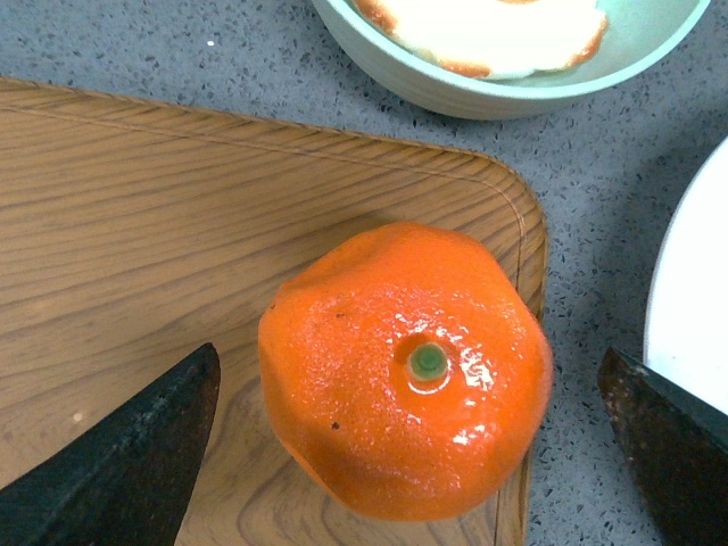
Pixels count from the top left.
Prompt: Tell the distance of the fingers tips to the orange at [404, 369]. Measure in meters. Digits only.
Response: 0.009

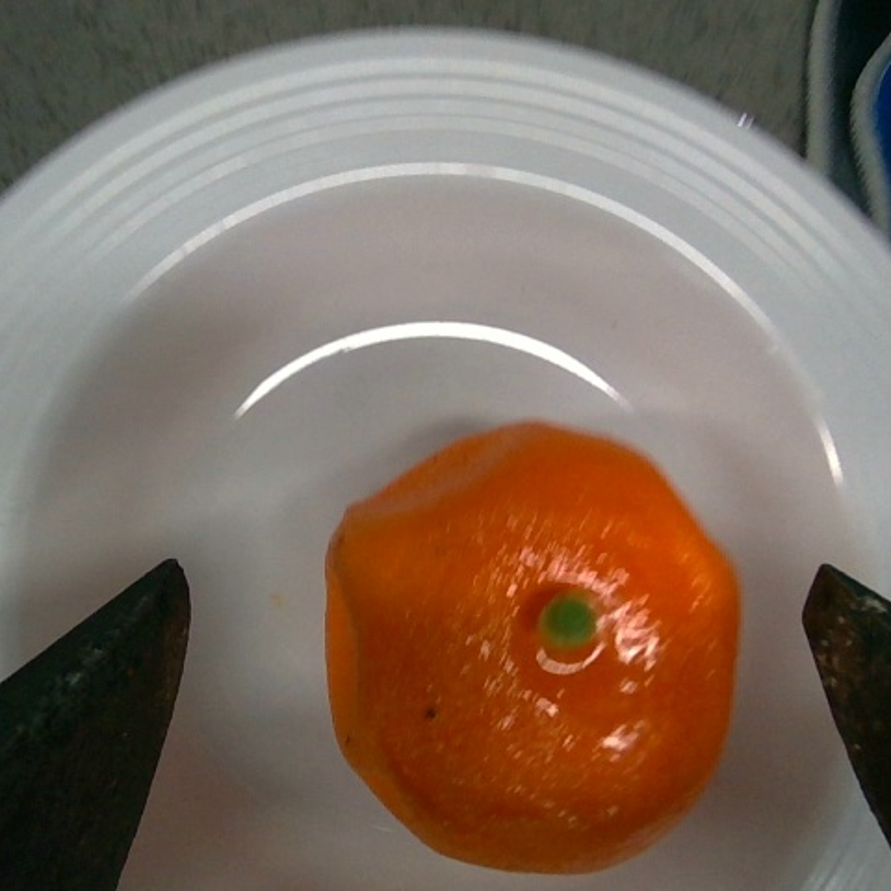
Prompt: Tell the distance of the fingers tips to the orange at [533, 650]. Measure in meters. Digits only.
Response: 0.010

